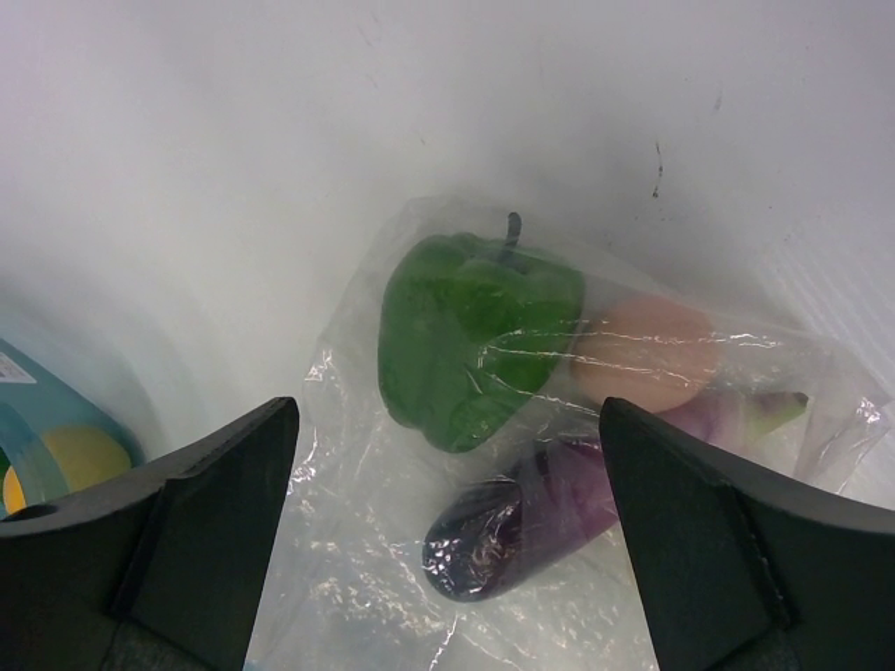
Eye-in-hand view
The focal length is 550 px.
### If a printer prints this photo starting from its bottom edge, which of the purple eggplant at column 536, row 513 or the green pepper at column 480, row 313 gets printed first?
the purple eggplant

### A horizontal line sweeps down the photo from the top edge. Which of the green pepper at column 480, row 313 or the purple eggplant at column 536, row 513 does it touch first?
the green pepper

